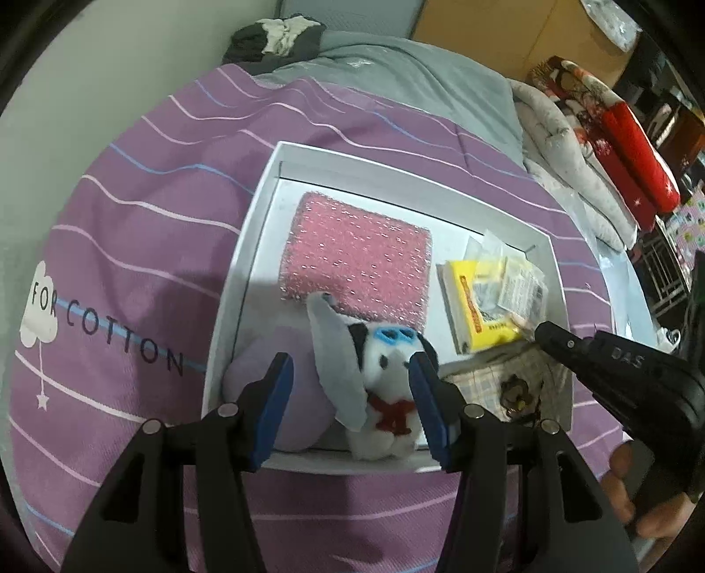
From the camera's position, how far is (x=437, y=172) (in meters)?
0.236

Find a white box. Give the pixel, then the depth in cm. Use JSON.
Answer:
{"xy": [547, 247], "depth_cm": 21.7}

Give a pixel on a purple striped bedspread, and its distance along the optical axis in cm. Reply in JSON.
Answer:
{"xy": [132, 198], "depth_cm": 13.1}

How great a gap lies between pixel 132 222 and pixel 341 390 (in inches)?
6.28

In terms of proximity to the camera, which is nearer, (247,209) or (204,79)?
(247,209)

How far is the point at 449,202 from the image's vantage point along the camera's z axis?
0.202m

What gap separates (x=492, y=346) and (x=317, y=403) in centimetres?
12.7

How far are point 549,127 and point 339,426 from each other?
723 millimetres

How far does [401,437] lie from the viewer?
4.66 inches

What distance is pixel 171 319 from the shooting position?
0.121m

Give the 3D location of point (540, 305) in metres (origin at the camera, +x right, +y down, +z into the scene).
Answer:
(0.162, 0.011, 0.190)

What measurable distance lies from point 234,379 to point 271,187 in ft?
0.416

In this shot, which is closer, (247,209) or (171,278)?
(171,278)

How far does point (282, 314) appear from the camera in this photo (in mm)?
160

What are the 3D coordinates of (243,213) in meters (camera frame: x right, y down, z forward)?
(-0.069, -0.051, 0.163)

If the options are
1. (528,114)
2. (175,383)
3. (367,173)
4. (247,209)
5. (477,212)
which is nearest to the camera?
(175,383)

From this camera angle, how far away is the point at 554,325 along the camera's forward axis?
0.496 feet

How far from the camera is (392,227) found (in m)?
0.181

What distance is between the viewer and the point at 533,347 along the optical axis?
0.154 meters
